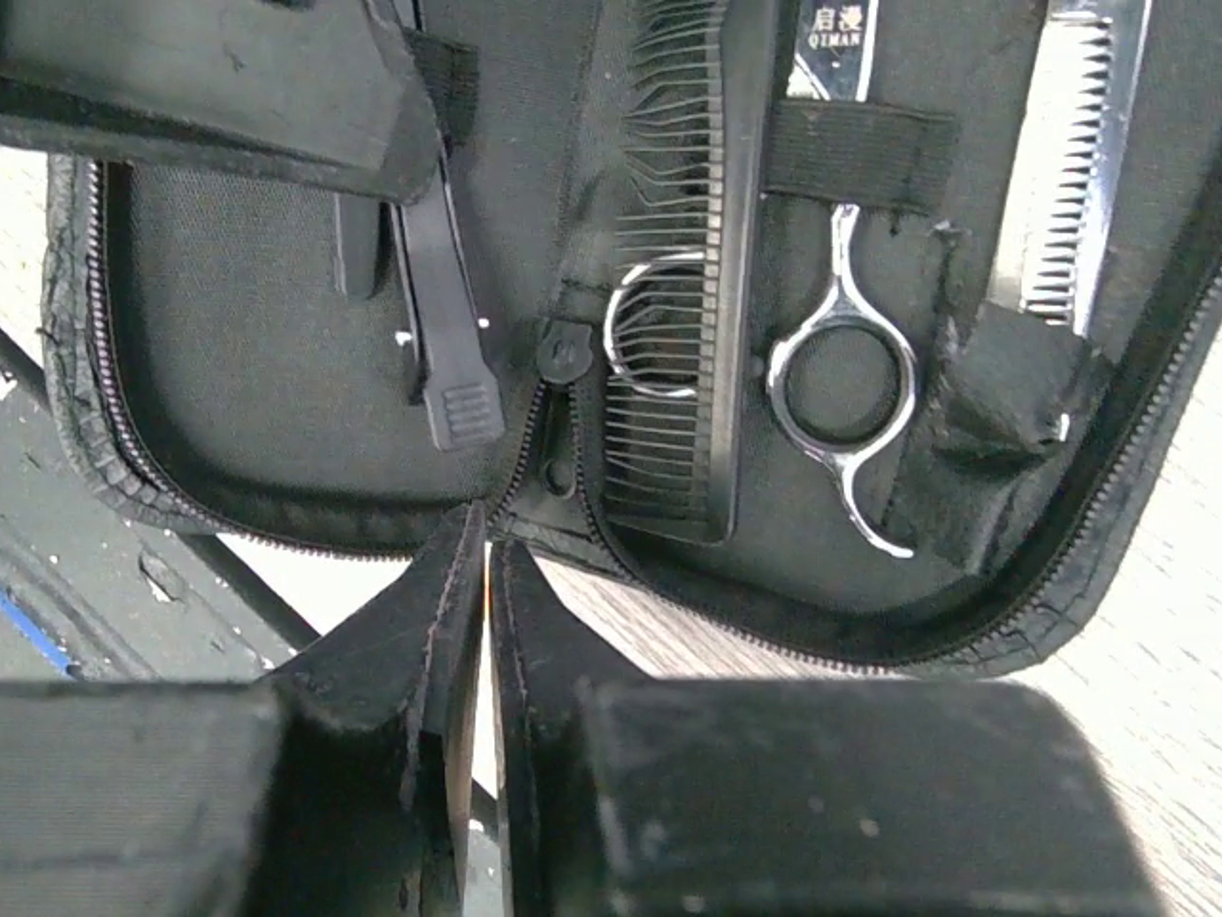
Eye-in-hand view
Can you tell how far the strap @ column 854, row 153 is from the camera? 0.132 meters
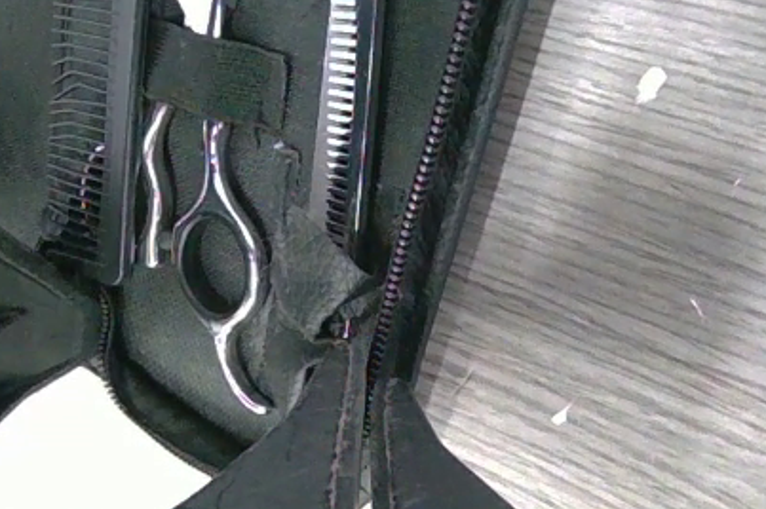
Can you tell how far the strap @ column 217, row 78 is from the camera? 0.162 meters
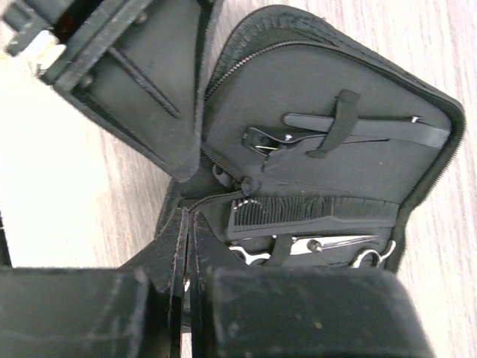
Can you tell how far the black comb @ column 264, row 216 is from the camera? 0.232 meters
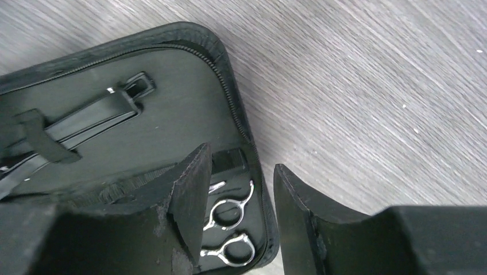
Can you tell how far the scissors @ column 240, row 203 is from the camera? 0.197 meters
